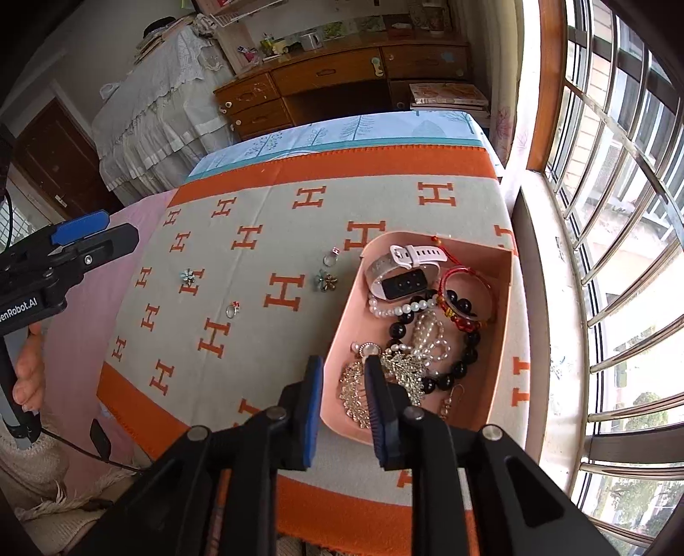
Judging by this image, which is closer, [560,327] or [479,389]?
[479,389]

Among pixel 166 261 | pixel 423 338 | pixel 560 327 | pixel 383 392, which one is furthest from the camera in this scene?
pixel 560 327

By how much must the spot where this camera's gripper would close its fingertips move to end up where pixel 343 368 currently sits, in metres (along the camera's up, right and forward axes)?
(-0.028, 0.000, 0.096)

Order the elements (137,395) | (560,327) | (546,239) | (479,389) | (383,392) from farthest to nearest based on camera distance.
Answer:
1. (546,239)
2. (560,327)
3. (137,395)
4. (479,389)
5. (383,392)

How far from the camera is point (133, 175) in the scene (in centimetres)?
131.3

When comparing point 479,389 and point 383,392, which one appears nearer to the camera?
point 383,392

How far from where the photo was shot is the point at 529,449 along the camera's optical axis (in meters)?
0.433

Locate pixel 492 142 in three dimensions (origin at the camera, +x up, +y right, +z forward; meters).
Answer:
(0.443, 0.435, 0.576)

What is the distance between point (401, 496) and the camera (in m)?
0.169

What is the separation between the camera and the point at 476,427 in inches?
6.08

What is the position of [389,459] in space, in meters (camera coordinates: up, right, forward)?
(-0.049, 0.014, 0.066)

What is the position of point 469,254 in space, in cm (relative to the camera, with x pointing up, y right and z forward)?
(3.6, 11.3, 21.3)

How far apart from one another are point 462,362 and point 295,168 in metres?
0.383

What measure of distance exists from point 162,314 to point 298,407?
37.2 cm

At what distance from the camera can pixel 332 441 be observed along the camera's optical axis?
0.207 meters

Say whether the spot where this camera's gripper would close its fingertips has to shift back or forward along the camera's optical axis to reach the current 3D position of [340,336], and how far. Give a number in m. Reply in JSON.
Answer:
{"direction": "forward", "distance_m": 0.077}

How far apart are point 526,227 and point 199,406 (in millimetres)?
944

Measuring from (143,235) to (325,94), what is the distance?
104.5 centimetres

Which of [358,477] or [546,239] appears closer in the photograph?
[358,477]

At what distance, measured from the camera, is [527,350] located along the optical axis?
0.193 meters

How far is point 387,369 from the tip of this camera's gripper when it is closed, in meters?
0.084

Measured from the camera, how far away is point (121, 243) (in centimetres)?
11.3

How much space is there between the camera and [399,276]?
0.249 m

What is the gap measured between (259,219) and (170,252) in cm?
20.4

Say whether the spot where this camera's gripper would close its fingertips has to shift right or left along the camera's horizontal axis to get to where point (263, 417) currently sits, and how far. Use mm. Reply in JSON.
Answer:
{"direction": "left", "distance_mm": 26}

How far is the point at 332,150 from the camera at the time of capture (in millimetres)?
393

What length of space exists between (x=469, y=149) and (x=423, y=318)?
0.288 meters
